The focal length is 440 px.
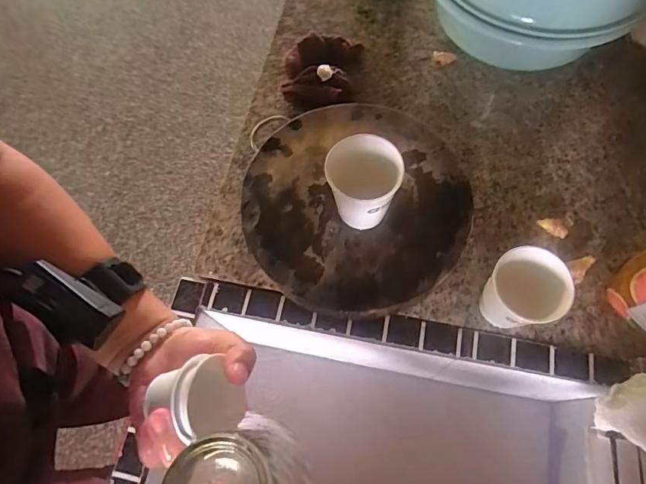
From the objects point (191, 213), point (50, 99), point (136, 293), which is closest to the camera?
point (136, 293)

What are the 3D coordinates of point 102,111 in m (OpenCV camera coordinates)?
(-0.780, -0.463, 1.573)

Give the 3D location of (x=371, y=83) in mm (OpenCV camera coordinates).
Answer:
(68, -220, 602)

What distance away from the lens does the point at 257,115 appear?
597mm

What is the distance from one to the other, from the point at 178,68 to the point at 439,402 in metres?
1.476

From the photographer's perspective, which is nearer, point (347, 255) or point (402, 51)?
point (347, 255)

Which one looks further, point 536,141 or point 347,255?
point 536,141

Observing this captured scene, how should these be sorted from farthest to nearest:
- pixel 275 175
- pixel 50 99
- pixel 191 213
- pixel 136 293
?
pixel 50 99
pixel 191 213
pixel 275 175
pixel 136 293

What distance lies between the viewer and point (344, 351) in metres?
0.653

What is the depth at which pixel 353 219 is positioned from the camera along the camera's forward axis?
45.8cm

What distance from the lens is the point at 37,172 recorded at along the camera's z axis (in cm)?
33.8

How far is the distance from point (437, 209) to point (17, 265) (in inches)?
15.35

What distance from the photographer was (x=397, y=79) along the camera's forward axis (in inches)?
24.08

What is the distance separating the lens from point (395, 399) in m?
0.658

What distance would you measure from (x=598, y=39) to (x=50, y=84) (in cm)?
173.3

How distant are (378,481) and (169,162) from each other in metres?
1.200

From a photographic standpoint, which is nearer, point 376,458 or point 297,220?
point 297,220

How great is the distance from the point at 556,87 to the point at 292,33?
382mm

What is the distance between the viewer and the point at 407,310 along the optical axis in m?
0.491

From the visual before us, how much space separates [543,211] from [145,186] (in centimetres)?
126.0

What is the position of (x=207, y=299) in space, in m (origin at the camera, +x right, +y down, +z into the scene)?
(-0.134, 0.067, 0.511)

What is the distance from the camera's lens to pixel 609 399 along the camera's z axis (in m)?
0.310

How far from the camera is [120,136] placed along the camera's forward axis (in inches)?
59.95
